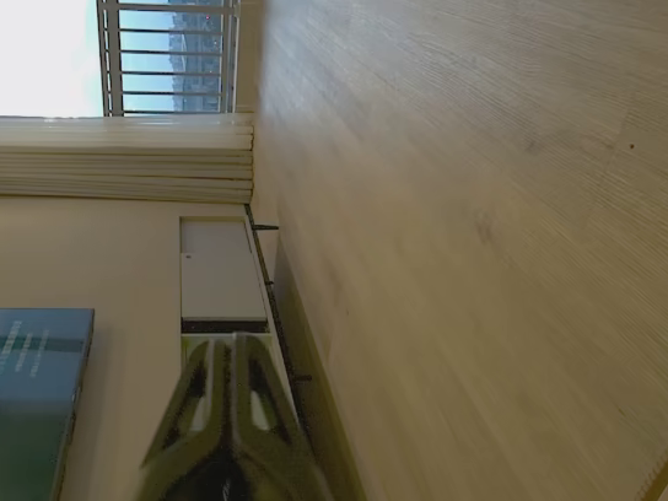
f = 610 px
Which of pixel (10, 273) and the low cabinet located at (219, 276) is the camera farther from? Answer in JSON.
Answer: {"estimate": "pixel (10, 273)"}
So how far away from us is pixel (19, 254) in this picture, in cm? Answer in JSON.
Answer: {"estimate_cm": 307.7}
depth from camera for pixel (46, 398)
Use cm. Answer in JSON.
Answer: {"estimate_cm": 201.0}
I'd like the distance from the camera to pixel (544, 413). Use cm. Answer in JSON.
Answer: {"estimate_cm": 91.8}
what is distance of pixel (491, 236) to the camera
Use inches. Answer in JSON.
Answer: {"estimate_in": 41.5}
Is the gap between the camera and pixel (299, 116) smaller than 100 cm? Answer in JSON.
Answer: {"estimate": false}
